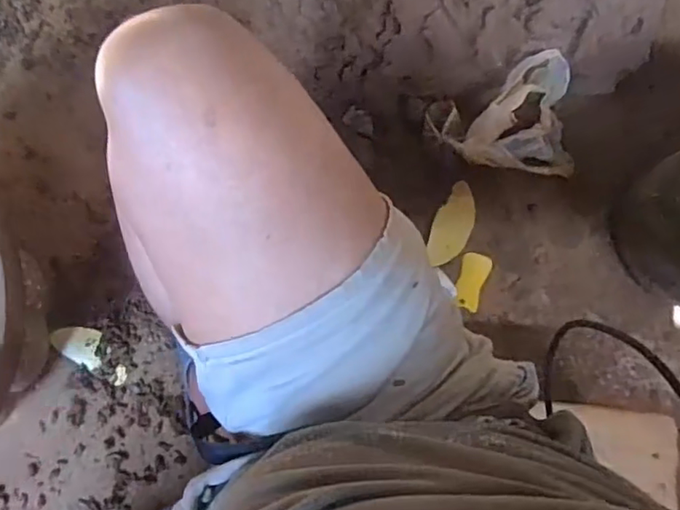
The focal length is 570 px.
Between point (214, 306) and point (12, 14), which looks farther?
point (12, 14)

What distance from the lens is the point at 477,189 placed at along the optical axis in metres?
0.801

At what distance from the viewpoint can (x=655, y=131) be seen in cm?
88.3

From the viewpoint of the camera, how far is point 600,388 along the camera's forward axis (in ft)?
2.557

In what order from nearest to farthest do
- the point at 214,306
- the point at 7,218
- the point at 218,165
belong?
the point at 218,165 < the point at 214,306 < the point at 7,218

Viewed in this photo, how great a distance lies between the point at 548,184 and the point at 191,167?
2.041ft

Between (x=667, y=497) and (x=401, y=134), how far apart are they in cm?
51.2

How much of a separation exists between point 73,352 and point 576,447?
57.4 cm

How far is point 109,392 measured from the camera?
27.78 inches

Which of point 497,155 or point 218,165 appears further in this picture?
point 497,155

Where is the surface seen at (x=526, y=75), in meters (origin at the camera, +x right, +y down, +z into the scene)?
(0.236, -0.233, 0.764)

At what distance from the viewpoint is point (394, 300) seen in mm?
387

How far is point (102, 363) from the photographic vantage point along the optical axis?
0.703 meters

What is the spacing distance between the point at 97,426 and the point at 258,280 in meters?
0.482

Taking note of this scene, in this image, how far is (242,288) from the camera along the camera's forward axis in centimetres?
35.4

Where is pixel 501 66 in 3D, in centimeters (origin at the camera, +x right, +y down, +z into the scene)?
(20.7, -24.9, 77.3)

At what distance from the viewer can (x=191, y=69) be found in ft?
1.019

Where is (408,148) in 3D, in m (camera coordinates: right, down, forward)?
(0.089, -0.147, 0.798)

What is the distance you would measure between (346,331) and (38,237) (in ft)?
1.840

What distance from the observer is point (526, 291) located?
2.626 ft

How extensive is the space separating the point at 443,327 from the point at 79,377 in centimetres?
50.3

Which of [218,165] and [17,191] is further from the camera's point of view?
[17,191]

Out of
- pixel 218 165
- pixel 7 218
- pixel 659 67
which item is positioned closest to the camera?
pixel 218 165
